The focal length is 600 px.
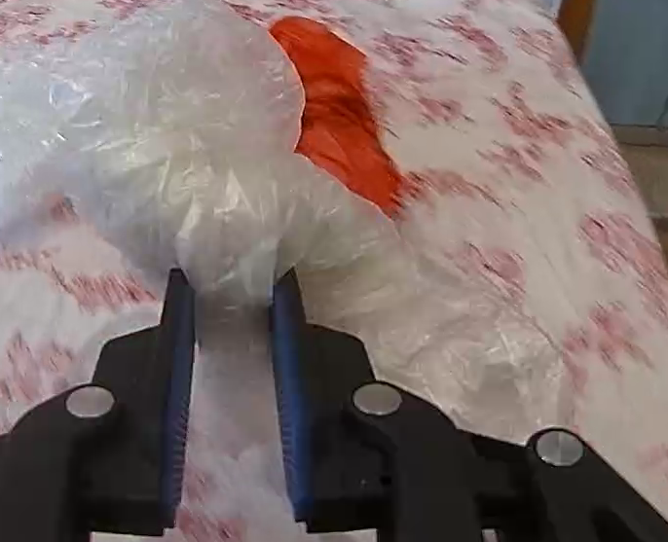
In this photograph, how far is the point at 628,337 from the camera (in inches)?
9.31

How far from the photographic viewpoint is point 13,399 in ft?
0.662

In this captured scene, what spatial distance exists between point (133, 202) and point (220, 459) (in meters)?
0.114

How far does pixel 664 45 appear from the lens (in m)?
1.267

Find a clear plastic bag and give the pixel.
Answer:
(139, 130)

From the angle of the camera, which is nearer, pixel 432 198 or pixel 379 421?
pixel 379 421

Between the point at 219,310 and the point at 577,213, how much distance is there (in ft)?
0.734

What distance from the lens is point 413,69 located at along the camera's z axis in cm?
35.2

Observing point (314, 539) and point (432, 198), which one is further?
point (432, 198)

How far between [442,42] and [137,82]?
0.967ft

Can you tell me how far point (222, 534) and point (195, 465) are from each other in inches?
1.07

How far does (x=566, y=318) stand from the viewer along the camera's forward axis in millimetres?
242

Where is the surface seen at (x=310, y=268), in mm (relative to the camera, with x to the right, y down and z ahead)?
(-5, -1, 115)

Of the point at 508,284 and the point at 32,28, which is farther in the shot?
the point at 32,28

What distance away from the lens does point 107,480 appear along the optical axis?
0.225 ft

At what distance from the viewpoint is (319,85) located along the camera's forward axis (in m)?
0.259

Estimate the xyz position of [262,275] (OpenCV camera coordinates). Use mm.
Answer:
(-13, 1, 112)

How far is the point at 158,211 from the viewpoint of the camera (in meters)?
0.116
